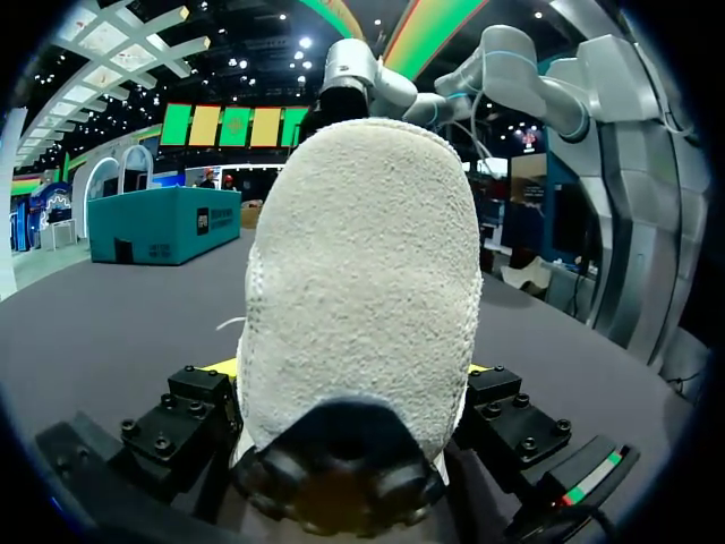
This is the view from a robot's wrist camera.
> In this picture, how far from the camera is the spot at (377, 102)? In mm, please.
Its depth is about 406 mm.
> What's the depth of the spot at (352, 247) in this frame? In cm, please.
Estimated at 5.7 cm.
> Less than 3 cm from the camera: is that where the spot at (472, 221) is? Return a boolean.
False
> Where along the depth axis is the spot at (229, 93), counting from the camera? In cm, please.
Depth: 380.8 cm.
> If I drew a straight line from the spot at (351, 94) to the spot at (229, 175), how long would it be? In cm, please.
About 503.7 cm apart.
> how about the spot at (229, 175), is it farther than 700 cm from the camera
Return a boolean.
False
